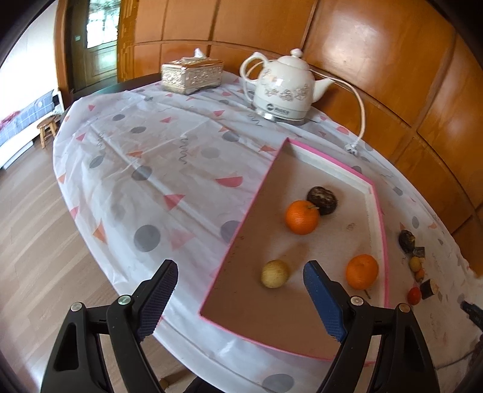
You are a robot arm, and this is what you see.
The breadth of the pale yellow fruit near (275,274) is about 3 centimeters.
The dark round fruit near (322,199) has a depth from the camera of 23 centimeters.
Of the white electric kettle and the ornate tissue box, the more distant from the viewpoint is the ornate tissue box.
